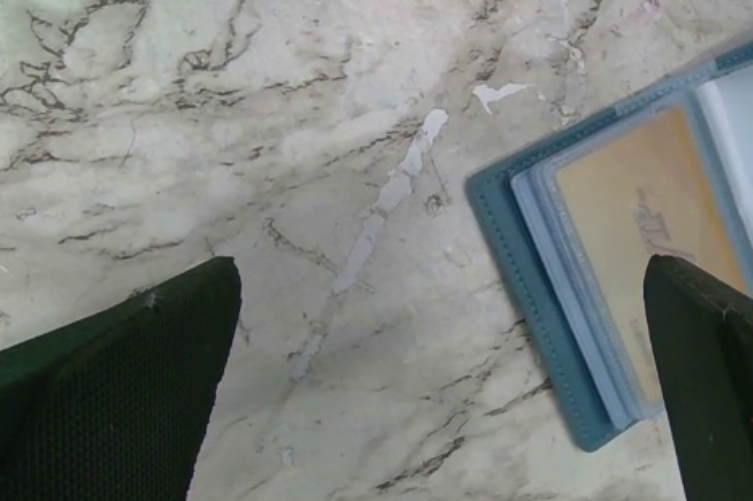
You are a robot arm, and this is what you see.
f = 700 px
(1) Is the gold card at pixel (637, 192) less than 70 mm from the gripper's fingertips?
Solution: no
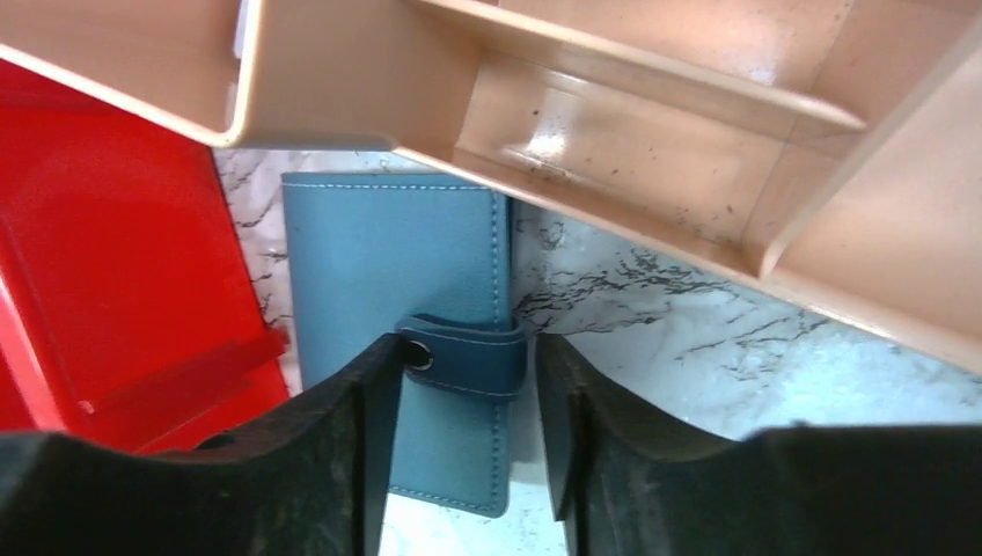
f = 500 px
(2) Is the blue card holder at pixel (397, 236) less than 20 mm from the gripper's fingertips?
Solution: no
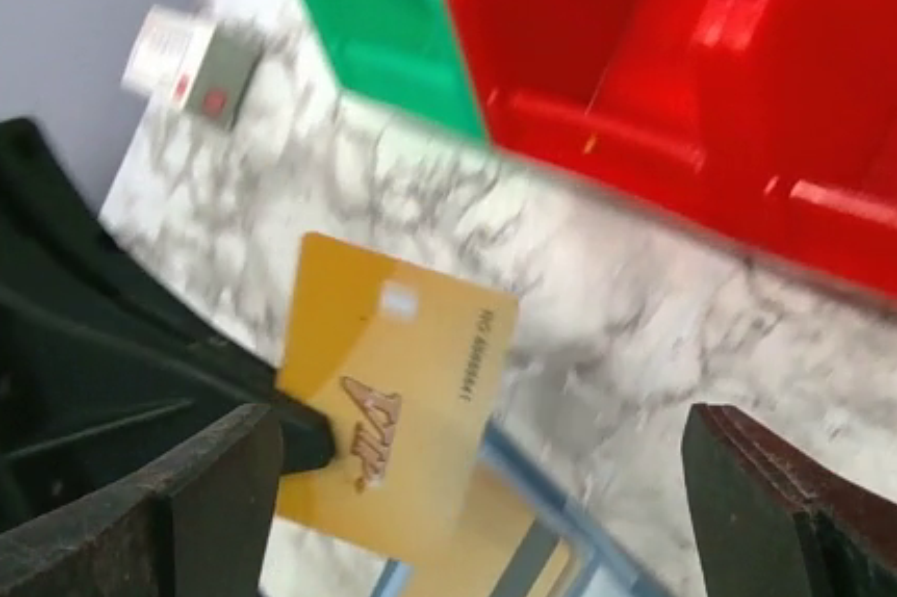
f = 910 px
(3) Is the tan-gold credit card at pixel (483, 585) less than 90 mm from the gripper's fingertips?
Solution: no
